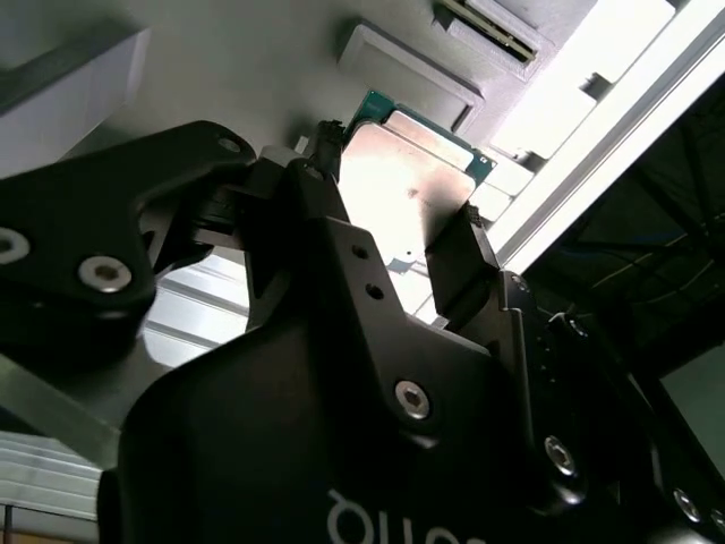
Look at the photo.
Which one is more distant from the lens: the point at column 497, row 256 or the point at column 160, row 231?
The point at column 497, row 256.
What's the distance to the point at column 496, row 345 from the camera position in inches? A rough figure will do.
4 inches.
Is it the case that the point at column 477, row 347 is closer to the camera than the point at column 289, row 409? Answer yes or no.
No.
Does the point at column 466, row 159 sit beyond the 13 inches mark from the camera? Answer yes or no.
No.
